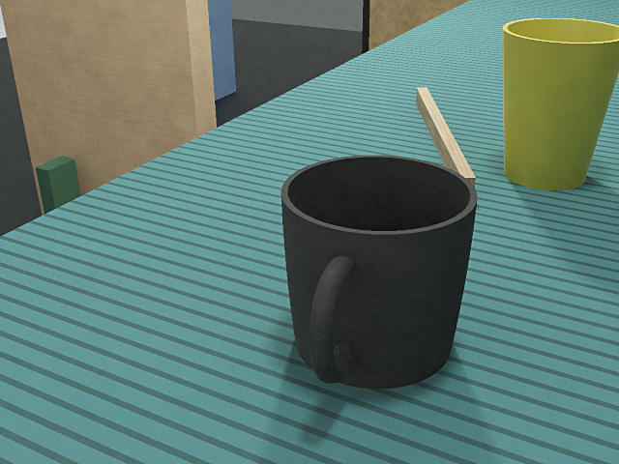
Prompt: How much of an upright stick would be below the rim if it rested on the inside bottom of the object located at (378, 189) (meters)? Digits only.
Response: 0.082

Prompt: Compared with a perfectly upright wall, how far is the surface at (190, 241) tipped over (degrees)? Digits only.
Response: 90

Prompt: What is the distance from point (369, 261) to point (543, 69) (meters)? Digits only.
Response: 0.268

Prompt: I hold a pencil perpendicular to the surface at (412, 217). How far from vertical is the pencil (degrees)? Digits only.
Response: 87

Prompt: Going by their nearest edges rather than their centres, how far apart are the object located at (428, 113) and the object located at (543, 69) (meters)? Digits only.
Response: 0.032

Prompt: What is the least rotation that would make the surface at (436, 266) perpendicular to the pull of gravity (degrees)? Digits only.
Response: 88

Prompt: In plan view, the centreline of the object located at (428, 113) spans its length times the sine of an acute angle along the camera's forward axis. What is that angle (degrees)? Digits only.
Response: 90

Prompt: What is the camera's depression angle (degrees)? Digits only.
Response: 27

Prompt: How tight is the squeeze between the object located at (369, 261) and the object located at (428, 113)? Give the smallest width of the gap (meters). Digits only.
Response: 0.147

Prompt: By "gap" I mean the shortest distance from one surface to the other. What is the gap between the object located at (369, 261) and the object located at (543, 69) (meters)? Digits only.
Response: 0.179

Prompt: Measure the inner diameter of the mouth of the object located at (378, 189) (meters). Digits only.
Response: 0.085

